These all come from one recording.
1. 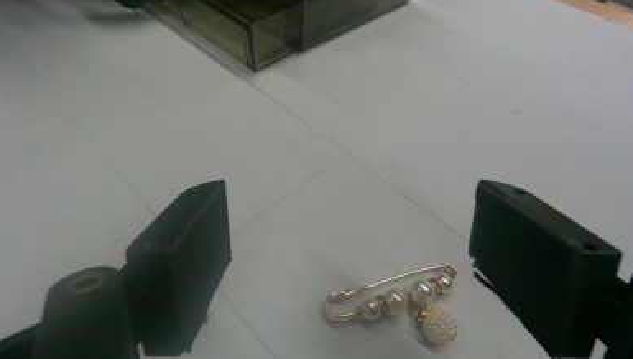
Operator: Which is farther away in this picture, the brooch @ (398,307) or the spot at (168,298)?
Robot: the brooch @ (398,307)
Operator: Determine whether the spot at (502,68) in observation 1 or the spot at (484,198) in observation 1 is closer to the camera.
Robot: the spot at (484,198) in observation 1
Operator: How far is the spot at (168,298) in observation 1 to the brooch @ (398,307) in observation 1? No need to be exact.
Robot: ~9 centimetres
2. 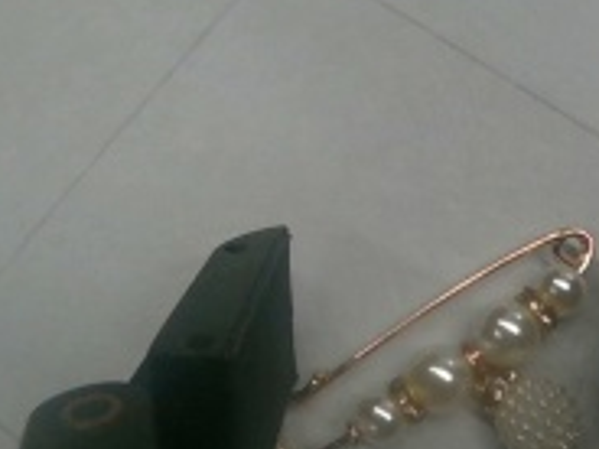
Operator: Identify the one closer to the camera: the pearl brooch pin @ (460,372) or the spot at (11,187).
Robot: the pearl brooch pin @ (460,372)
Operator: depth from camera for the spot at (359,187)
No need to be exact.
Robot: ~12 centimetres
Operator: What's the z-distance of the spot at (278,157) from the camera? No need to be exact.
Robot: ~12 centimetres
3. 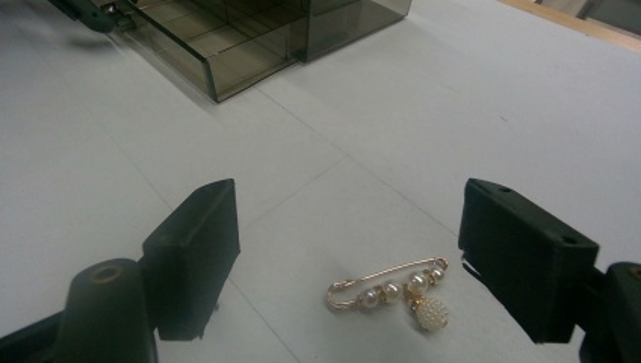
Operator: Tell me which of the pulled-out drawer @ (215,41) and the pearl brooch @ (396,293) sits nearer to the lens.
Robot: the pearl brooch
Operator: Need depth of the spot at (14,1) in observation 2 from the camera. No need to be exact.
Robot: ~13 centimetres
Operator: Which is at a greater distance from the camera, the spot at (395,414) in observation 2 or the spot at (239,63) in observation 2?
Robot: the spot at (239,63) in observation 2
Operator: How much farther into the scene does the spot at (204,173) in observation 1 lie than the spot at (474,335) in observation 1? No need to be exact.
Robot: ~4 centimetres
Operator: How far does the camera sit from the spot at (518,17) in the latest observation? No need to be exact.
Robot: ~32 centimetres
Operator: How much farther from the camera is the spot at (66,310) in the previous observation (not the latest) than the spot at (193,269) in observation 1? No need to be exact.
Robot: 4 centimetres
